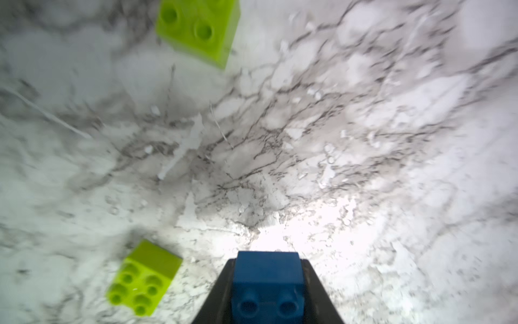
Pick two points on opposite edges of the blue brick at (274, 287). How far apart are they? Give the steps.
True size ≈ 2.8 cm
Edges: (232, 287), (304, 287)
Size in the image = 304 - 232 = 72 px
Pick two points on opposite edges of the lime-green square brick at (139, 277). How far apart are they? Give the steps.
True size ≈ 3.0 cm
Edges: (120, 267), (165, 291)
Size in the image = √((165 - 120)² + (291 - 267)²) = 51 px
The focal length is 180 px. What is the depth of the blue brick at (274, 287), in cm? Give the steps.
Distance from the camera = focal length · true size / size in the image = 180 · 2.8 / 72 = 7.0 cm
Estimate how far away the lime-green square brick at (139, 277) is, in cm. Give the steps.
Distance from the camera = focal length · true size / size in the image = 180 · 3.0 / 51 = 10.6 cm
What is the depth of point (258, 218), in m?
0.124
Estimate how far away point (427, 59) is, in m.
0.107
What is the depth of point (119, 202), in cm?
11.6
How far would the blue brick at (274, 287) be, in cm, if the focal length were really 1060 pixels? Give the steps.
Distance from the camera = focal length · true size / size in the image = 1060 · 2.8 / 72 = 41.2 cm
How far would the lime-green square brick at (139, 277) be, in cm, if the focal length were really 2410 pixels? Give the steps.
Distance from the camera = focal length · true size / size in the image = 2410 · 3.0 / 51 = 141.8 cm
